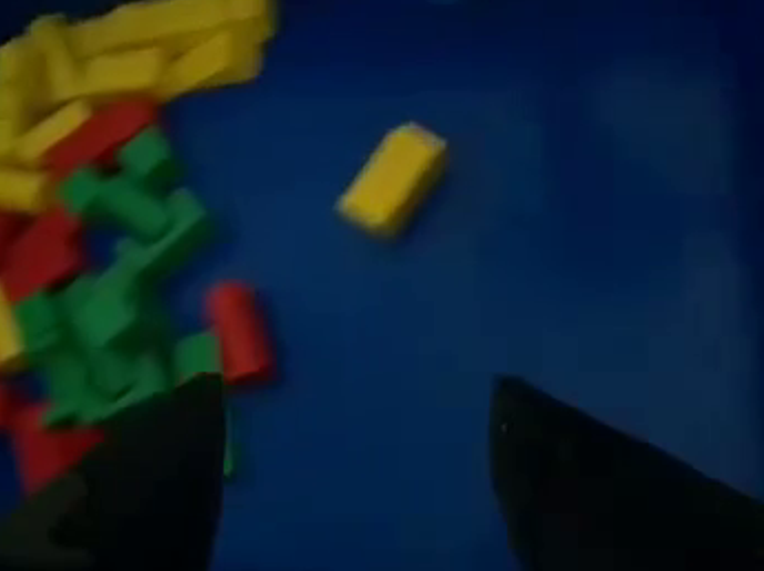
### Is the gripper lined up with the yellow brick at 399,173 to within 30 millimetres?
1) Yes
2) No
2

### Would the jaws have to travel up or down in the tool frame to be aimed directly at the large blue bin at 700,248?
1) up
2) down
2

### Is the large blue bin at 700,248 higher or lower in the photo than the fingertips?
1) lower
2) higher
2

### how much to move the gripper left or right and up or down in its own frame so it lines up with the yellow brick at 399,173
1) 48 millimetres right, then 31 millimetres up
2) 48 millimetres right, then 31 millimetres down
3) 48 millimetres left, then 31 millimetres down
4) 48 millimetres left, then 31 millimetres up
2

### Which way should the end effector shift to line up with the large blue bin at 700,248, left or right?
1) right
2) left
1

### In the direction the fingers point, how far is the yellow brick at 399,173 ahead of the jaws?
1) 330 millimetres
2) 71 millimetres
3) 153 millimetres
1

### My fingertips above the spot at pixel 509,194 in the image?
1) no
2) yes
1

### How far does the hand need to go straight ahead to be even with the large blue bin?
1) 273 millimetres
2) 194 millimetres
1

